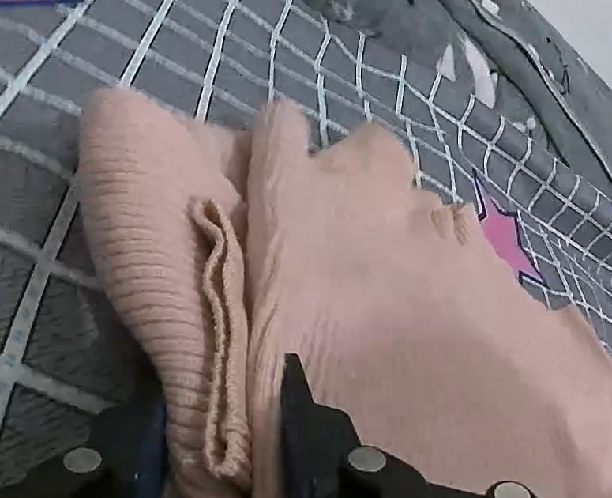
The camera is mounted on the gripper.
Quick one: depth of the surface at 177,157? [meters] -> 0.146 m
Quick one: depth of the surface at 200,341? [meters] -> 0.113 m
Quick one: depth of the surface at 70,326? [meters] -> 0.125 m
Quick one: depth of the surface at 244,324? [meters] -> 0.123 m
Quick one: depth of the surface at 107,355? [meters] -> 0.128 m
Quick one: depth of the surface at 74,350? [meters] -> 0.122 m
